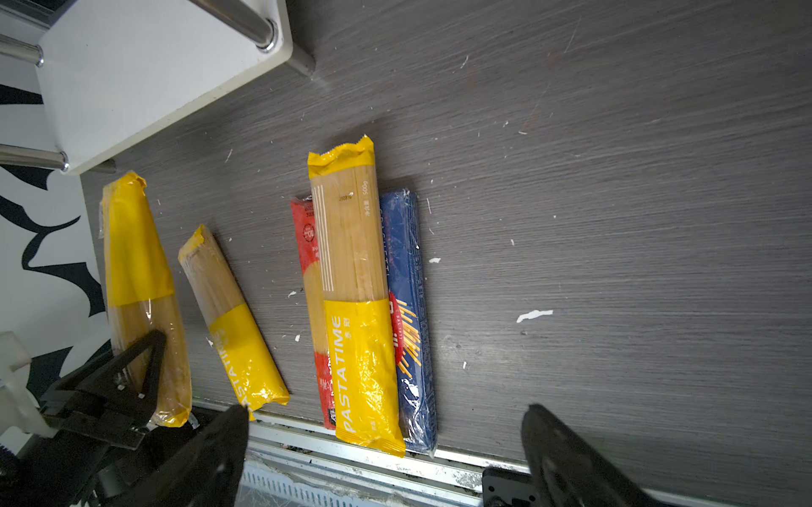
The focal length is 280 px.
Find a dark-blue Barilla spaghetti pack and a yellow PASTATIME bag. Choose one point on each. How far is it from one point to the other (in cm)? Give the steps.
Dark-blue Barilla spaghetti pack: pixel (399, 203), depth ≈ 30.3 cm
Yellow PASTATIME bag: pixel (255, 377), depth ≈ 42.4 cm
Difference across the image ≈ 30.6 cm
Depth difference = 42.4 − 30.3 = 12.1 cm
Distance = √(difference across the image² + depth difference²) = √(30.6² + 12.1²) = 32.9 cm
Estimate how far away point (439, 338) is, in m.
0.334
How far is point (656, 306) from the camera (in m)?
0.251
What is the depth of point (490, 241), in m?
0.301
